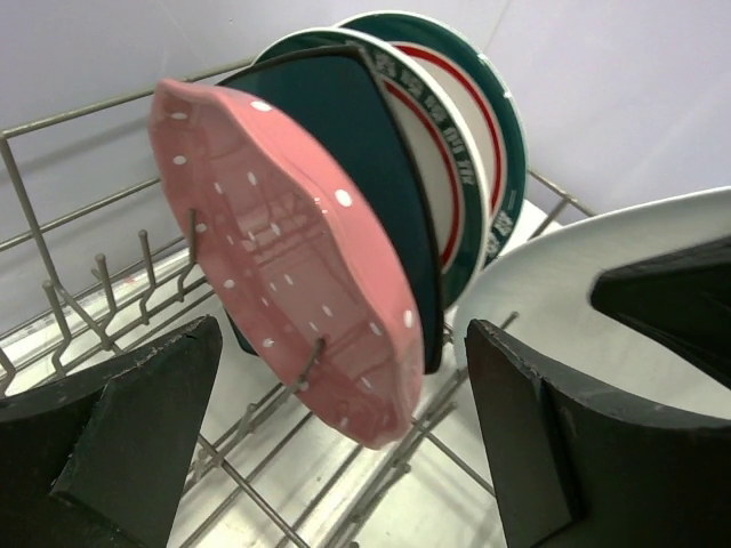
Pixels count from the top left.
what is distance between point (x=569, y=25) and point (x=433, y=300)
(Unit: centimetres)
about 46.6 cm
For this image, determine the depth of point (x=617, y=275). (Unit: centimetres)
about 16.8 cm
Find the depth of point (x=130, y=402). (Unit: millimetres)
about 94 mm
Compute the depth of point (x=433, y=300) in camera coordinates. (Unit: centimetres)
about 23.0 cm
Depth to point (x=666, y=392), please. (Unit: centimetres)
about 29.2 cm
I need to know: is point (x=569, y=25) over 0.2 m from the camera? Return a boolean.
true
